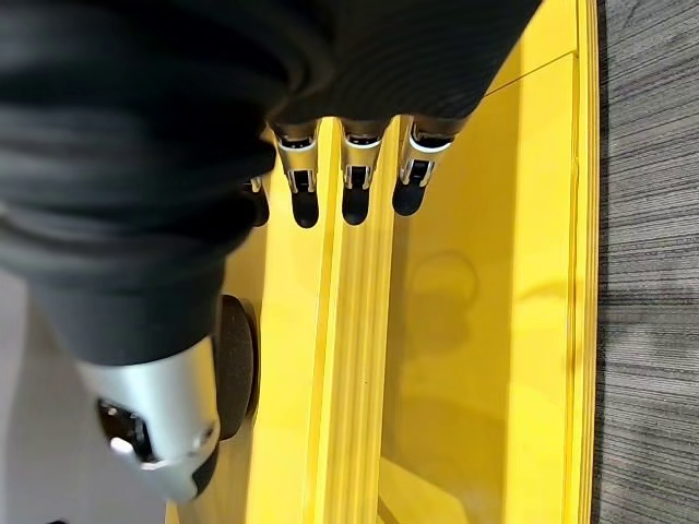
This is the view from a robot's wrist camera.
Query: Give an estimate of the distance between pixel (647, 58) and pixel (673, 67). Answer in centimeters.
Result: 3.5 centimeters.
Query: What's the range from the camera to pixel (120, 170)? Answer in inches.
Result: 1.8 inches.
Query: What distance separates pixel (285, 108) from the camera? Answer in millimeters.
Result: 72 millimeters.
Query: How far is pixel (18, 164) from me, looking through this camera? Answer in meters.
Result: 0.042 meters.
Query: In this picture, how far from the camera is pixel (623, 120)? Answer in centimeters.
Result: 47.5 centimeters.
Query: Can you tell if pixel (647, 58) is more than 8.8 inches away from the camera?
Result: Yes.
